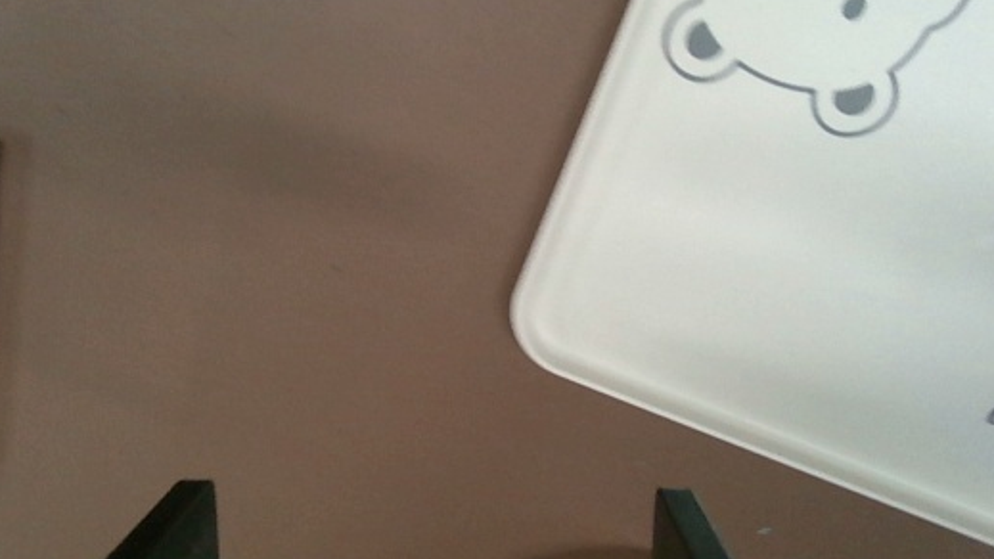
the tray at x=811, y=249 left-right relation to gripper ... right
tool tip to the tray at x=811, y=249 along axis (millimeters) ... 185
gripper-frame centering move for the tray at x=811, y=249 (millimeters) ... 163 to the right, 45 up
